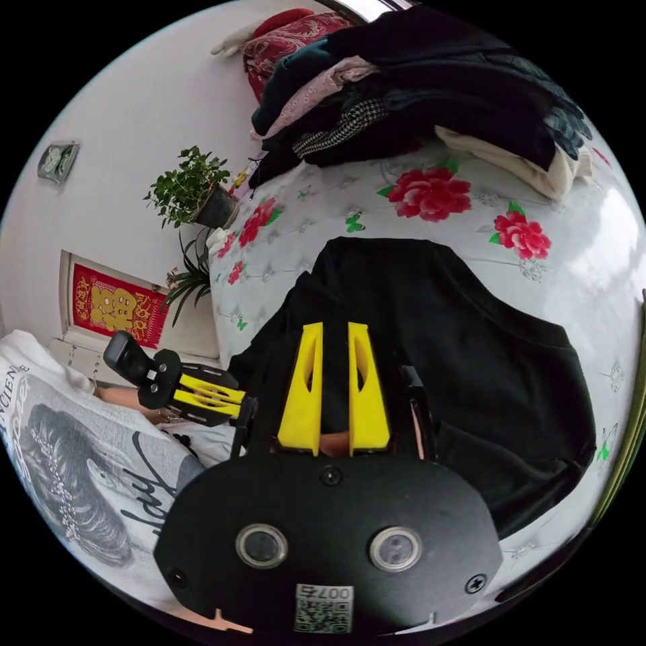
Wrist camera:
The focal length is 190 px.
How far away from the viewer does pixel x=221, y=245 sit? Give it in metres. 0.814 m
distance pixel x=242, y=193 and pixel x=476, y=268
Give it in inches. 48.0 in
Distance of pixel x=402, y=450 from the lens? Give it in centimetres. 5.3 cm
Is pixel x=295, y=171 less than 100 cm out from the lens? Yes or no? yes
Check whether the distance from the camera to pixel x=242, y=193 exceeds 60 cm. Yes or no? yes
